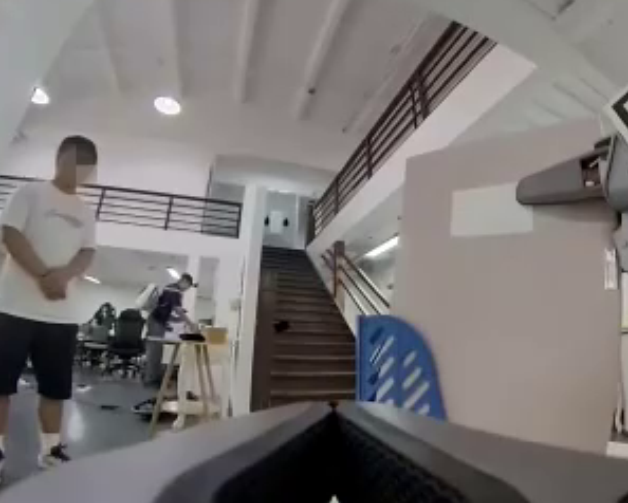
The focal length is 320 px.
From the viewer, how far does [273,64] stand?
649.6cm

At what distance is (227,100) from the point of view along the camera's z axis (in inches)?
295.78

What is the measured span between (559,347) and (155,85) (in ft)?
27.824

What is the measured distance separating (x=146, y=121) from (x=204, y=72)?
1.797 m

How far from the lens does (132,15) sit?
15.546 ft

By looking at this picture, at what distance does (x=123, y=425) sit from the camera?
223.4cm

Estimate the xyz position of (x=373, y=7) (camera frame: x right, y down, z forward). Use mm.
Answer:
(1035, -4464, 4864)

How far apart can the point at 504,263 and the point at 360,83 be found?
7.609 metres

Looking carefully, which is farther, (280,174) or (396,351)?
(280,174)

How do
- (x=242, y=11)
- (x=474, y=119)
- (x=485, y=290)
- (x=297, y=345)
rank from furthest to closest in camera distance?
(x=242, y=11) → (x=297, y=345) → (x=474, y=119) → (x=485, y=290)

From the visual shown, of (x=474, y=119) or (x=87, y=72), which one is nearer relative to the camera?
(x=474, y=119)

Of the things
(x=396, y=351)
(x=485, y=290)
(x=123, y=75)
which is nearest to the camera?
(x=485, y=290)

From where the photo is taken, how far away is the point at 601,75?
1528 millimetres

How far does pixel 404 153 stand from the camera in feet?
10.729

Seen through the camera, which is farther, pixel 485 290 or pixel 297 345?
pixel 297 345

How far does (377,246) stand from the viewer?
5.255m

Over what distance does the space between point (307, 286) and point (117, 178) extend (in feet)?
16.344

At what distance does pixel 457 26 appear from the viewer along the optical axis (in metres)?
2.595

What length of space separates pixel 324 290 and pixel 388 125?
276.1 cm

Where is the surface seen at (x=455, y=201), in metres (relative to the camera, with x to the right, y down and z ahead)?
(0.162, -0.057, 0.341)

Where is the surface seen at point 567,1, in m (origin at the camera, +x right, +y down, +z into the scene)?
(1.549, -1.549, 1.298)

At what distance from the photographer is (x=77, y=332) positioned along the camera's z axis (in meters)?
1.398

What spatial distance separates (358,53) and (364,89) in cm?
104.1
